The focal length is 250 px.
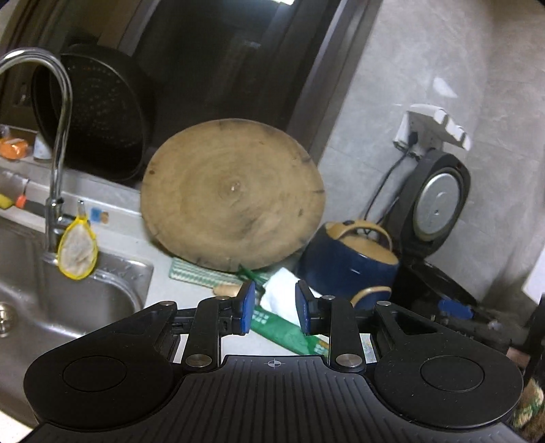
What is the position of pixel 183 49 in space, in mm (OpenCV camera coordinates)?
(-219, -429, 489)

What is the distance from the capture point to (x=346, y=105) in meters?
0.558

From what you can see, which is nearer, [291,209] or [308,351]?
[308,351]

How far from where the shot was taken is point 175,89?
52.4 cm

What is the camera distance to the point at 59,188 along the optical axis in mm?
361

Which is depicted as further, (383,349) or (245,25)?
(245,25)

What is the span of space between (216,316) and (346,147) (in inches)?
23.57

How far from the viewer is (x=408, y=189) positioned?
613 millimetres

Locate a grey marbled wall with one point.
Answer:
[425,51]

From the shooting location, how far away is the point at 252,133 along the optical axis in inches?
20.51

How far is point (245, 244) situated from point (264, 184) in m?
0.133

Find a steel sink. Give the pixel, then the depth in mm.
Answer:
(112, 282), 416 mm

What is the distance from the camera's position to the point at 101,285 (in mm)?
409

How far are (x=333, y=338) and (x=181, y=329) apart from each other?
0.056 m

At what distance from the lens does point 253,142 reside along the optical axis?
524 mm

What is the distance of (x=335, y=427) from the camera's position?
0.038 meters

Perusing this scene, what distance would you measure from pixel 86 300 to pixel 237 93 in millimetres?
587

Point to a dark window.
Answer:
(211, 57)

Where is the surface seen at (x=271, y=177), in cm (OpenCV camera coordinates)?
(-0.4, -10.2, 54.0)

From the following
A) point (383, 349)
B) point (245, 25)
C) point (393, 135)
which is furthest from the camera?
point (393, 135)
